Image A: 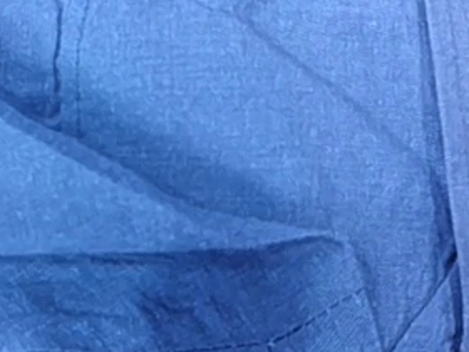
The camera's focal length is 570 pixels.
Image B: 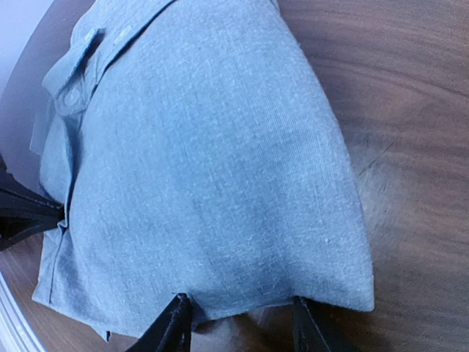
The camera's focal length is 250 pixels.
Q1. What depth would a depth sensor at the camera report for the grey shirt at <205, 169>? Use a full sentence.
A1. The grey shirt at <205, 169> appears at a camera distance of 9.4 centimetres.

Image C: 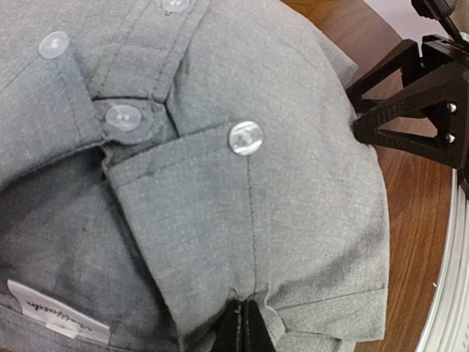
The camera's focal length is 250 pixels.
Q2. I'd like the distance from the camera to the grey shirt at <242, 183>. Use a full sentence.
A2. Looking through the camera, the grey shirt at <242, 183> is about 9.8 centimetres away.

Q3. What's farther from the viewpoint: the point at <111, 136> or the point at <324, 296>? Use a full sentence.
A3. In this photo, of the point at <111, 136> and the point at <324, 296>, the more distant one is the point at <324, 296>.

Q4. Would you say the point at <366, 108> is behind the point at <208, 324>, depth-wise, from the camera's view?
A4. Yes.

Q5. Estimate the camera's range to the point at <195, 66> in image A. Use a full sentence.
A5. Seen from the camera, the point at <195, 66> in image A lies at a depth of 13.3 centimetres.

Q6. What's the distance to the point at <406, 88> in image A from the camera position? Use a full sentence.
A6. The point at <406, 88> in image A lies at roughly 13.4 centimetres from the camera.

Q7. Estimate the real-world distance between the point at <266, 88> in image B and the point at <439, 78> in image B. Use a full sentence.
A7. The 3D distance between the point at <266, 88> in image B and the point at <439, 78> in image B comes to 8.9 centimetres.

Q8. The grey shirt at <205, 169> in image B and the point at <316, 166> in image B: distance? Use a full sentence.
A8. The straight-line distance between the grey shirt at <205, 169> in image B and the point at <316, 166> in image B is 4.1 centimetres.

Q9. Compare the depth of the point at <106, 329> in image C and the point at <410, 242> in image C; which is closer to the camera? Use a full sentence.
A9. In the comparison between the point at <106, 329> in image C and the point at <410, 242> in image C, the closer to the camera is the point at <106, 329> in image C.

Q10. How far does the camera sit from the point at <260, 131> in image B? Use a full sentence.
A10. The point at <260, 131> in image B appears at a camera distance of 8.7 centimetres.

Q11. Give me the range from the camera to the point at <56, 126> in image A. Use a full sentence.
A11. The z-distance from the camera to the point at <56, 126> in image A is 13.6 centimetres.

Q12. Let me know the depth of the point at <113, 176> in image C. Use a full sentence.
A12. The estimated depth of the point at <113, 176> in image C from the camera is 7.0 centimetres.

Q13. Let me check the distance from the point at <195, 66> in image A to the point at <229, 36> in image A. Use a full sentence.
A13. Between the point at <195, 66> in image A and the point at <229, 36> in image A, the distance is 1.1 centimetres.

